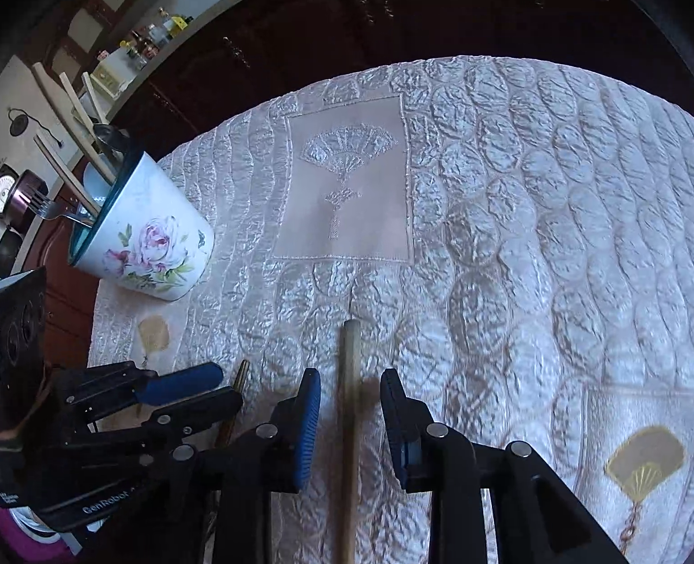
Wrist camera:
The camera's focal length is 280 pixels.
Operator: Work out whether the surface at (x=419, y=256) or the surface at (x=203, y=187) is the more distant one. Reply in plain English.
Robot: Of the surface at (x=419, y=256) and the surface at (x=203, y=187), the one sitting further away is the surface at (x=203, y=187).
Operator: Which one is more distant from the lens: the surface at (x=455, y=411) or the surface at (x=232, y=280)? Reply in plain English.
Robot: For the surface at (x=455, y=411) versus the surface at (x=232, y=280), the deeper object is the surface at (x=232, y=280).
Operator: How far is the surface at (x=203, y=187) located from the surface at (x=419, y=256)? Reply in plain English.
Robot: A string stretched from the surface at (x=203, y=187) to the surface at (x=419, y=256) would measure 24.8 cm.
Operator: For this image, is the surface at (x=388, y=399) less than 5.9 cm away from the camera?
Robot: No
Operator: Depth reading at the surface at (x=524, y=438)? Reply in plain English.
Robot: Measured from the camera, the surface at (x=524, y=438) is 9.0 cm away.
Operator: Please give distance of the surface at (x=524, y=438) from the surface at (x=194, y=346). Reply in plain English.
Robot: The vector from the surface at (x=524, y=438) to the surface at (x=194, y=346) has a length of 22.5 cm.
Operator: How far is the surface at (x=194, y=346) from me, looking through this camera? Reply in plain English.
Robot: From the lens, the surface at (x=194, y=346) is about 19.3 cm away.
